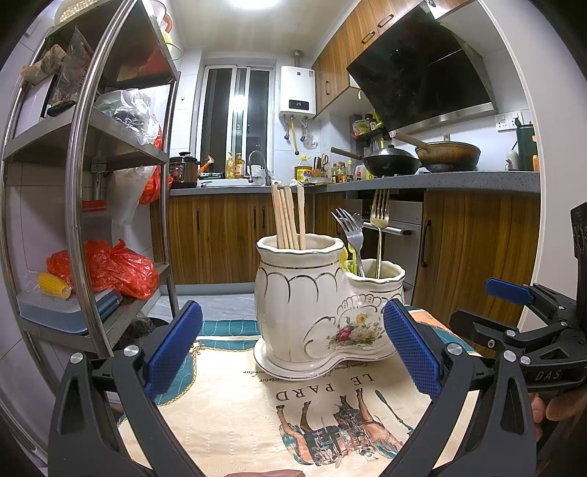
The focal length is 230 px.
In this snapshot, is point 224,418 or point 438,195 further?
point 438,195

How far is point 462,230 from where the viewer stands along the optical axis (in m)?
0.473

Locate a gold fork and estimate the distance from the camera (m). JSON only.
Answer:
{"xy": [378, 220], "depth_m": 0.299}

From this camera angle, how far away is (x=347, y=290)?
0.696 feet

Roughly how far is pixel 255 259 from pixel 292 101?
1.476 meters

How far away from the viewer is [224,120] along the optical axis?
2004mm

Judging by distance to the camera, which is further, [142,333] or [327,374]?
[142,333]

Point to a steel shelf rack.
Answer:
[76,205]

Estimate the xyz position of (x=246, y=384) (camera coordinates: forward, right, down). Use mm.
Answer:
(205, -48, 154)

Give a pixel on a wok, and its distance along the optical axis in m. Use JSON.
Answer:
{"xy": [392, 163], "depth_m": 1.073}

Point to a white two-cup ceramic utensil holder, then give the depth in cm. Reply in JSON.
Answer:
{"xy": [315, 308], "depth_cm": 18.7}

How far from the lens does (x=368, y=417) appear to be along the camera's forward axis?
155 mm

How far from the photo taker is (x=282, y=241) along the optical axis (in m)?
0.245

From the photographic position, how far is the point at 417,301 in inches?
25.76

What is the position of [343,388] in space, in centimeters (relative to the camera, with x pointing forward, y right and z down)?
(20.0, 5.6, 15.8)

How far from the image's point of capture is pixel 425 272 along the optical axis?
2.040 ft

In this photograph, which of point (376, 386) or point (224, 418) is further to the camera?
point (376, 386)

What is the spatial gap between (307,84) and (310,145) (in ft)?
2.094

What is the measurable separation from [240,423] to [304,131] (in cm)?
226.5

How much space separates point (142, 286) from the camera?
498 millimetres

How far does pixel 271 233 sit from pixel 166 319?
3.056 feet
